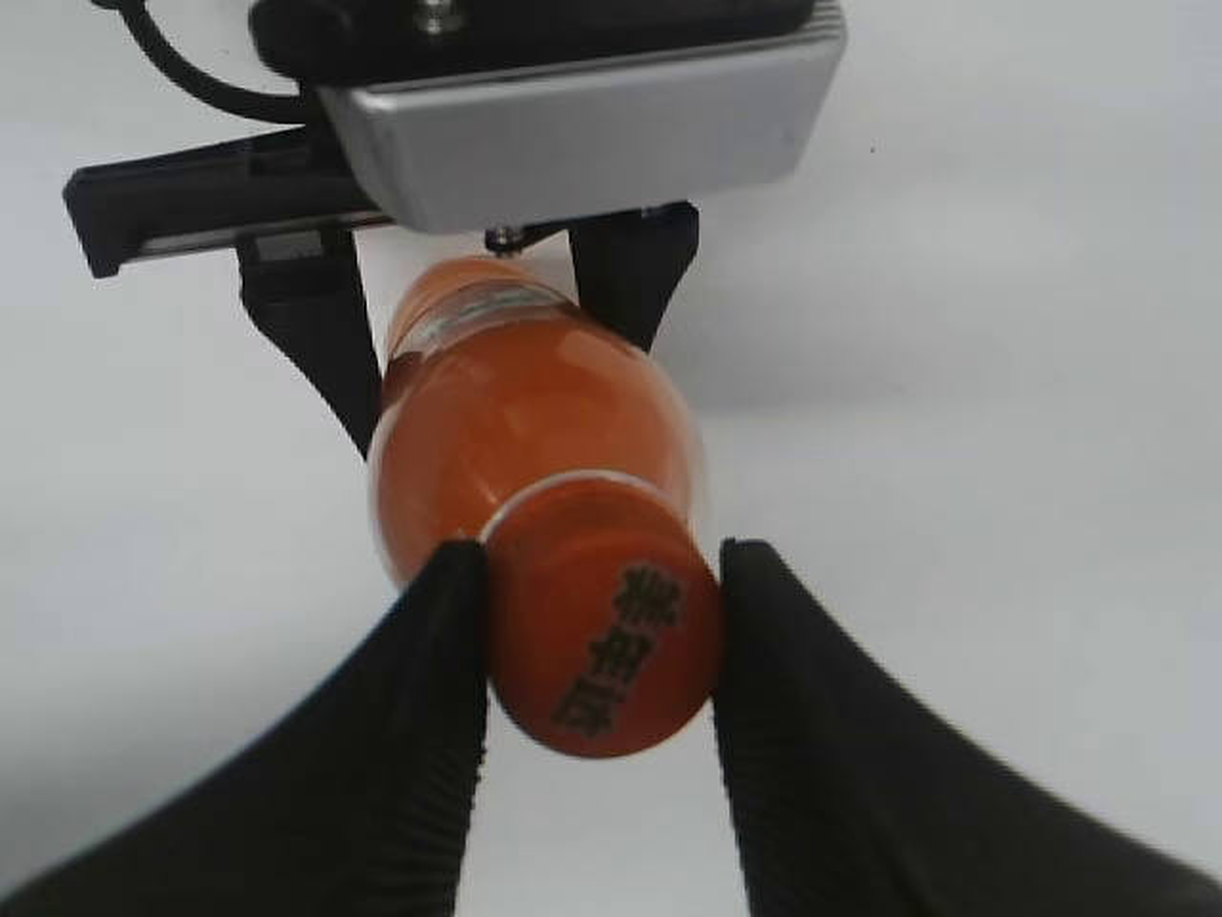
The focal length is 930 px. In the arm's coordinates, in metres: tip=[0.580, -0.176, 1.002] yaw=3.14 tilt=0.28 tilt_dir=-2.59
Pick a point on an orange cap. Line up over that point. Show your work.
Orange cap: pixel (606, 639)
Going straight down, the gripper lands at: (606, 620)
Error right in the image ≈ -0.004 m
Error up in the image ≈ 0.005 m (measured in the arm's xy plane; from this camera angle, the point appears below the landing spot)
Image right, in the arm's axes = (cos(yaw), sin(yaw)) = (cos(3.14), sin(3.14)) = (-1.000, 0.002)
Image up, in the arm's axes = (-sin(yaw), cos(yaw)) = (-0.002, -1.000)
Move = error right × image right + error up × image up = -0.004 × (-1.000, 0.002) + 0.005 × (-0.002, -1.000) = (0.004, -0.005) m
Goal = tip + move = (0.580, -0.176) + (0.004, -0.005) = (0.584, -0.181) m
Distance to move = √(0.004² + (-0.005)²) = 0.006 m
Lined up to begin with (within 0.02 m)? 0.006 < 0.02, so yes
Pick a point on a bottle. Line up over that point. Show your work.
Bottle: pixel (533, 419)
Going straight down, the gripper lands at: (606, 620)
Error right in the image ≈ -0.004 m
Error up in the image ≈ 0.020 m
Image right, in the arm's axes = (cos(yaw), sin(yaw)) = (cos(3.14), sin(3.14)) = (-1.000, 0.002)
Image up, in the arm's axes = (-sin(yaw), cos(yaw)) = (-0.002, -1.000)
Move = error right × image right + error up × image up = -0.004 × (-1.000, 0.002) + 0.020 × (-0.002, -1.000) = (0.004, -0.020) m
Goal = tip + move = (0.580, -0.176) + (0.004, -0.020) = (0.584, -0.196) m
Distance to move = √(0.004² + (-0.020)²) = 0.02040 m
Lined up to begin with (within 0.02 m)? 0.02040 ≥ 0.02, so no
